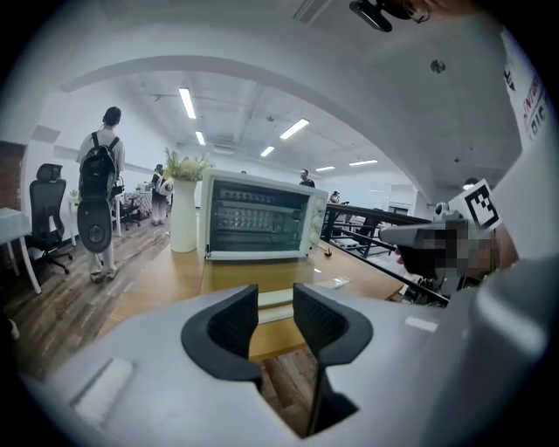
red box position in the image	red box not visible
oven pixel	<257, 230>
3D distance between the point at <267, 277> and the point at <392, 180>	646 cm
lens-to-white vase distance	37 cm
